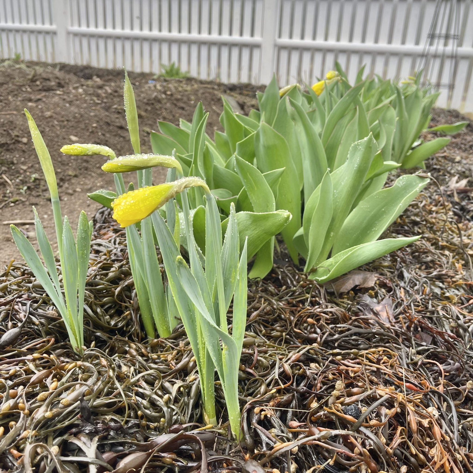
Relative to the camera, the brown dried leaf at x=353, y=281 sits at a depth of 87.7 cm.
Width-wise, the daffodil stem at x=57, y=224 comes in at 0.7 cm.
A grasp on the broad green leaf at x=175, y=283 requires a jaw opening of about 1.1 cm.
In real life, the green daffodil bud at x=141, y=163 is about 6.3 cm long.
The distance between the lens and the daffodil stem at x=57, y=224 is 65.3 cm.
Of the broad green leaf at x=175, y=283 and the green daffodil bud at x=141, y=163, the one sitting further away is the broad green leaf.
